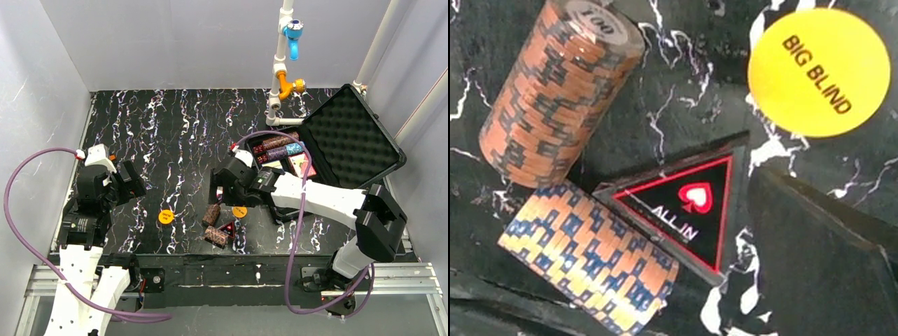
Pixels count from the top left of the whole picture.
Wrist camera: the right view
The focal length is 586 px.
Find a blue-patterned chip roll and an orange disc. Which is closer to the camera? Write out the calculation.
Blue-patterned chip roll: at (591, 258), depth: about 23.2 cm
Orange disc: at (817, 72), depth: about 20.8 cm
Comparison: 20.8 < 23.2
Answer: orange disc
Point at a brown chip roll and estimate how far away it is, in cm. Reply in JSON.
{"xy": [560, 90], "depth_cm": 20.6}
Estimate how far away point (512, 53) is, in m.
0.253
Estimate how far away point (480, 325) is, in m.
0.327
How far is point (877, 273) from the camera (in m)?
0.084
